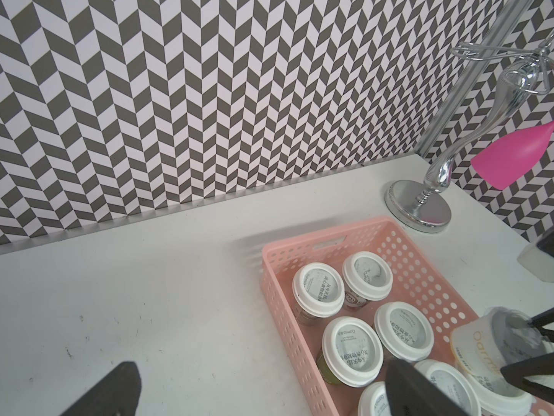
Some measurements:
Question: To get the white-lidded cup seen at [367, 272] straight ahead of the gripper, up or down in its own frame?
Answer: down

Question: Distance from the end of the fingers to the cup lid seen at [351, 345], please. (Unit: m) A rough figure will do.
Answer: 0.27m

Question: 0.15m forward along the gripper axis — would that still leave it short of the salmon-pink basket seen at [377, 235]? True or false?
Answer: true

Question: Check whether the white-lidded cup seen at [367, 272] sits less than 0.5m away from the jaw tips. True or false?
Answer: true

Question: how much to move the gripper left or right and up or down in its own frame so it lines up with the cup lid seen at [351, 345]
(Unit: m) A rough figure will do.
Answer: 0.12m right, 0.18m down

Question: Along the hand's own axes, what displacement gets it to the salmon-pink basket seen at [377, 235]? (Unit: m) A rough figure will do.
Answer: 0.23m right, 0.15m down, 0.35m forward

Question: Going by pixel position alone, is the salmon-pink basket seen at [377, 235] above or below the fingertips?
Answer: above

